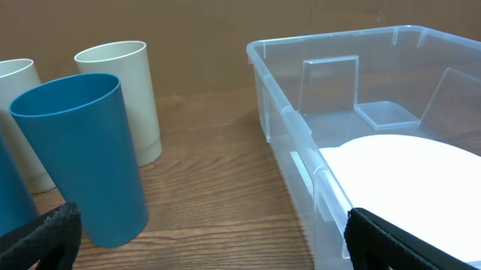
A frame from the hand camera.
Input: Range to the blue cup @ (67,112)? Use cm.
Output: It's roughly 19.9cm from the lens.
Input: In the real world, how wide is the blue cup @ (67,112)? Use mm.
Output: Somewhere near 76mm.
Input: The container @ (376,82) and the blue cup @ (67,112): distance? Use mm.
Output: My estimate is 466mm.
